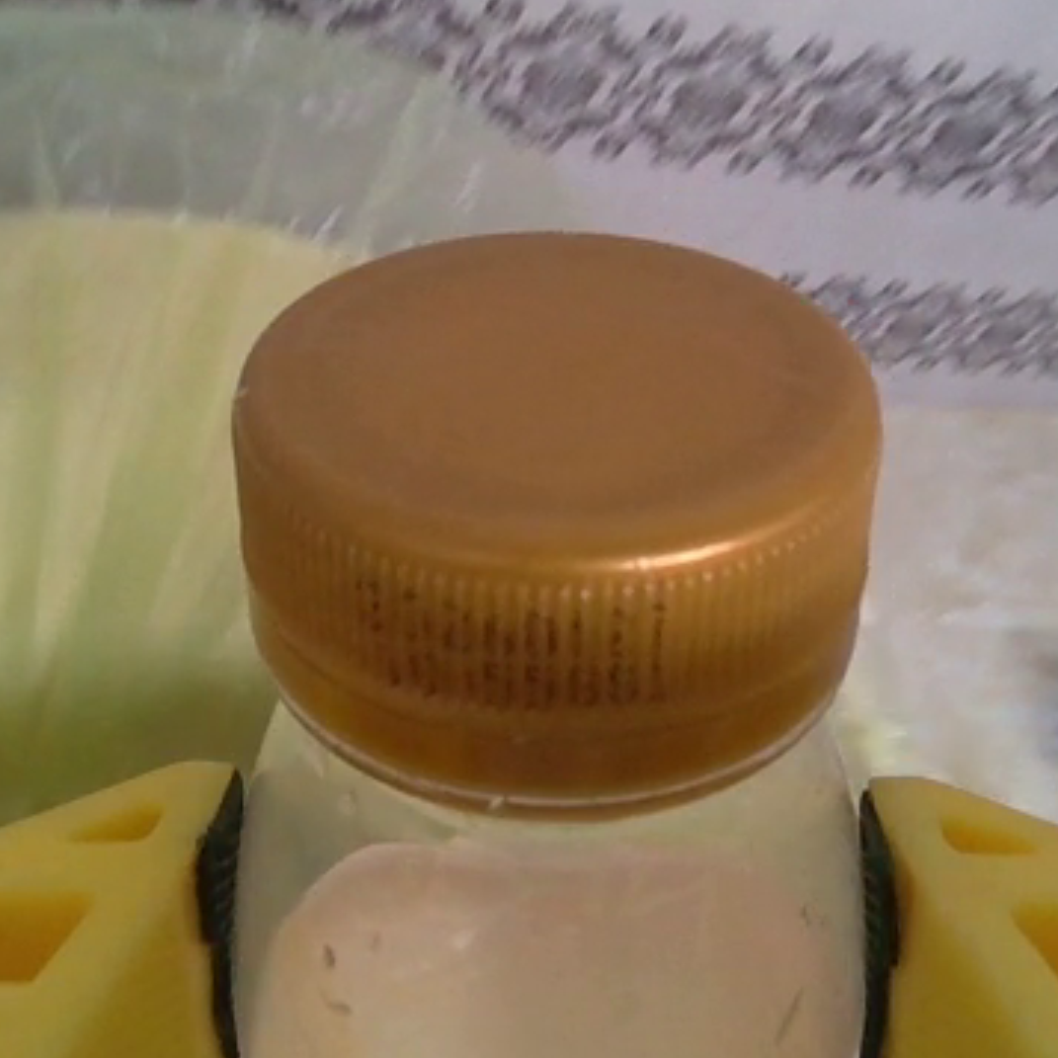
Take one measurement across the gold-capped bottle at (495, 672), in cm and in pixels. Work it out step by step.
Actual size ≈ 3.6 cm
Endpoints: (271, 672), (843, 672)
Size in pixels = 843 - 271 = 572 px
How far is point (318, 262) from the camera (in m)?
0.238
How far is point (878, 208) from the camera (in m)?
0.520
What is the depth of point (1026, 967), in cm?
6.3
